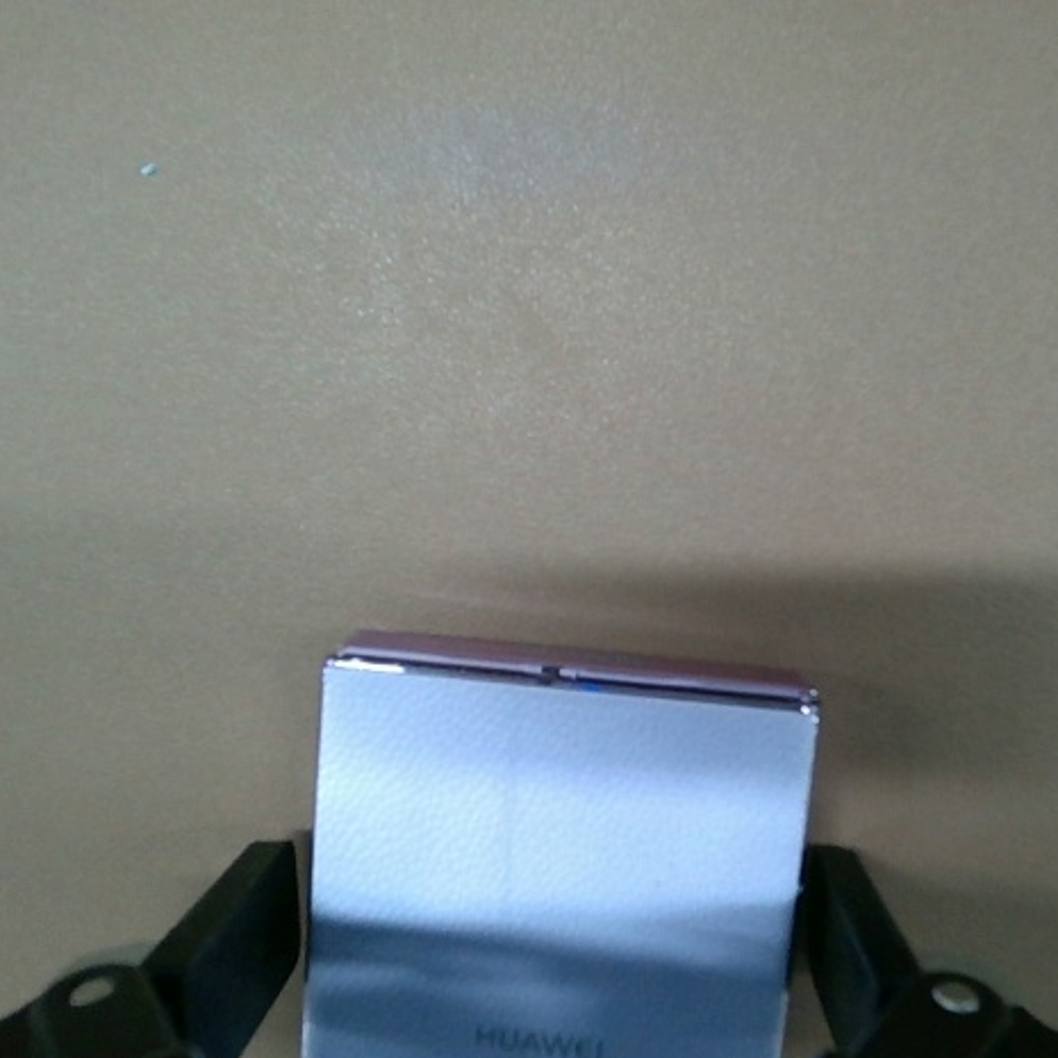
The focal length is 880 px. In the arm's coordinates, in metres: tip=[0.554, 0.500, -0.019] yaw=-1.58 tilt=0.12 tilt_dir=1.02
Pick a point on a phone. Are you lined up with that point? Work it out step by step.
Phone: pixel (560, 874)
Going straight down, the gripper lands at: (562, 870)
Error right in the image ~ 0.006 m
Error up in the image ~ 0.013 m
Image right, in the arm's axes = (cos(yaw), sin(yaw)) = (cos(-1.58), sin(-1.58)) = (-0.009, -1.000)
Image up, in the arm's axes = (-sin(yaw), cos(yaw)) = (1.000, -0.009)
Move = error right * image right + error up * image up = 0.006 * (-0.009, -1.000) + 0.013 * (1.000, -0.009) = (0.013, -0.006) m
Goal = tip + move = (0.554, 0.500) + (0.013, -0.006) = (0.567, 0.494) m
Length of the move = sqrt(0.013**2 + (-0.006)**2) = 0.014 m
Lined up (within 0.02 m)? 0.014 < 0.02, so yes
